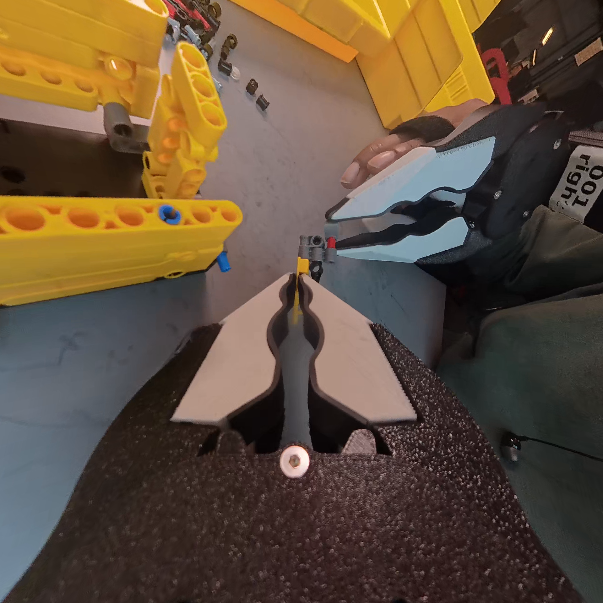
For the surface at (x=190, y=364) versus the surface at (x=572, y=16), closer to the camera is the surface at (x=190, y=364).
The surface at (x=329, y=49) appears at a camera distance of 29.0 cm.
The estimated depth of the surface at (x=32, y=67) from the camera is 7.7 cm.
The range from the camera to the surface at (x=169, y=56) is 15.8 cm.
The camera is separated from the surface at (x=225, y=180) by 16.3 cm.
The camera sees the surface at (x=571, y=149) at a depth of 16.1 cm.
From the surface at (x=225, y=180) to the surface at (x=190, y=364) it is 12.9 cm.
